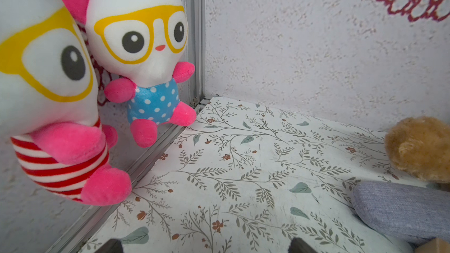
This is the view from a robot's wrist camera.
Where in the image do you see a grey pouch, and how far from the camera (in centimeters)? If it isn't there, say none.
<418, 212>, 18.1 cm

